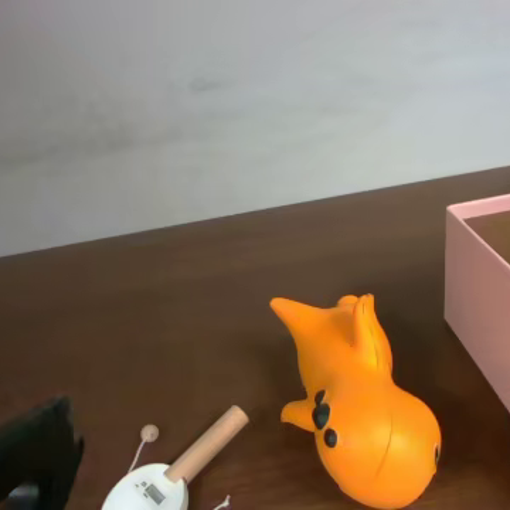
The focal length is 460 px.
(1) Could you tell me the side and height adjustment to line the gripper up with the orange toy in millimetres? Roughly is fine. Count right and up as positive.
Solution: (34, -99)
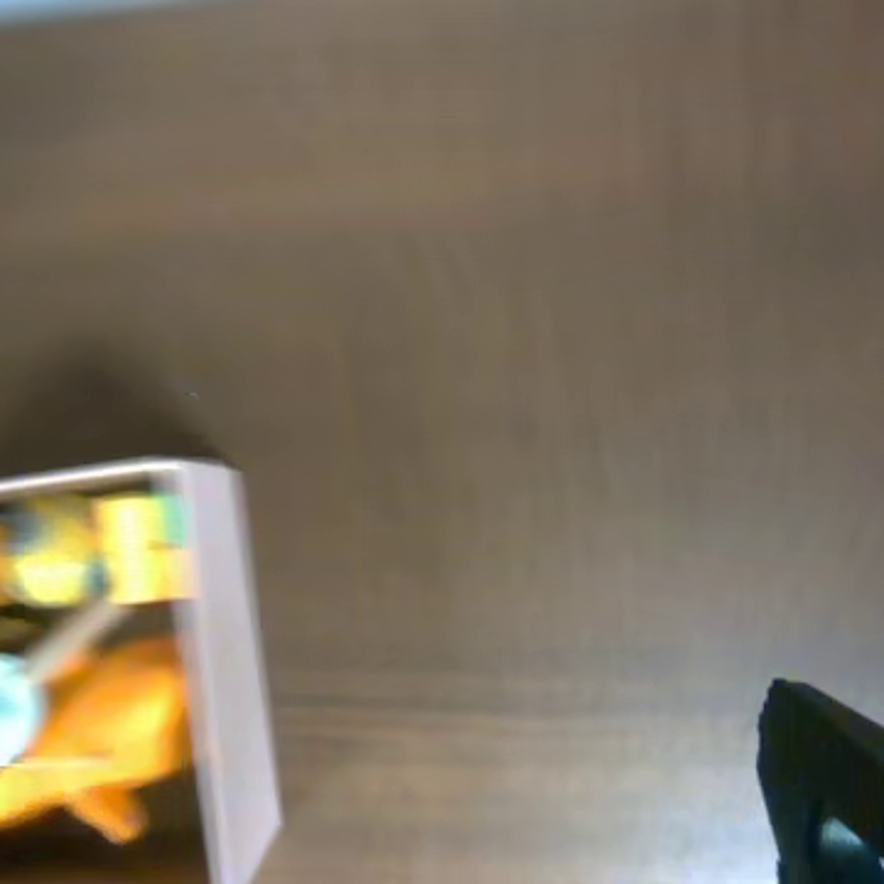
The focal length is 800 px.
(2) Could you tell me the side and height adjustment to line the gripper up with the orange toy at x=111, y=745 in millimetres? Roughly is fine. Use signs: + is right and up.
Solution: (-101, -203)
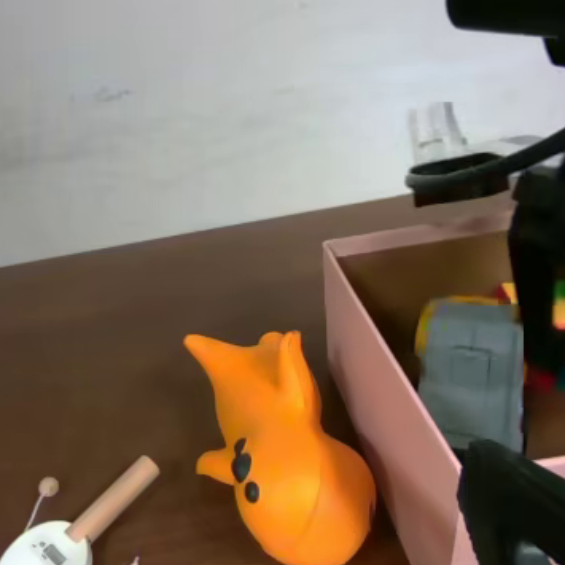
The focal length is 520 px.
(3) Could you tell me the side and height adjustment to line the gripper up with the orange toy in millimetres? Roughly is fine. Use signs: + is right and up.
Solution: (35, -99)
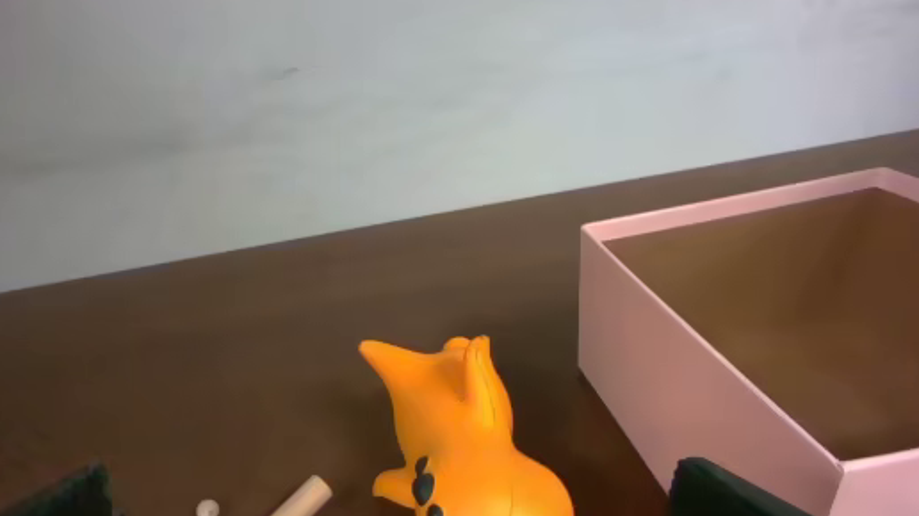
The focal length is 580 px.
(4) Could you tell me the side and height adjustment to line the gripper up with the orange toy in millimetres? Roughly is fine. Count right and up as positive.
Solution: (34, -99)
